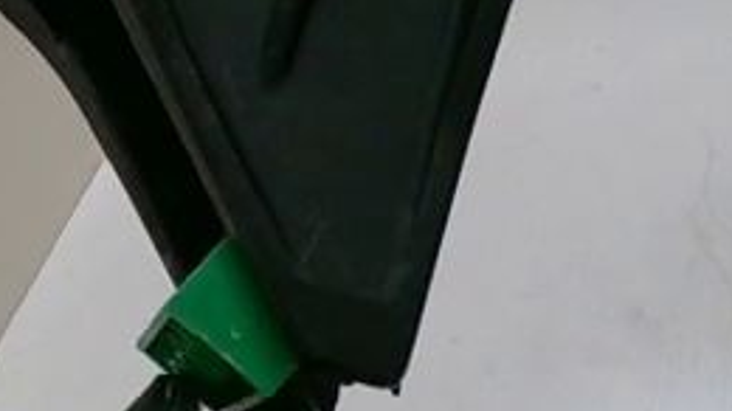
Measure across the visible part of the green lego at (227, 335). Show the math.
Physical size ≈ 1.6 cm
Endpoints: (178, 287), (280, 388)
Size in pixels = √((280 − 178)² + (388 − 287)²) = 144 px
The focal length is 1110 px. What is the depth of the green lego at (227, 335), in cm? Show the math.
Depth = focal length × physical size ÷ size in pixels = 1110 × 1.6 ÷ 144 = 12.3 cm
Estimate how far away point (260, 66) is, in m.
0.125
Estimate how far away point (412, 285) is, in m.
0.121
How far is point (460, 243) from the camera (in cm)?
64.8
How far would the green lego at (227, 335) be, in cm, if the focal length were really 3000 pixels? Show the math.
Depth = focal length × physical size ÷ size in pixels = 3000 × 1.6 ÷ 144 = 33.3 cm
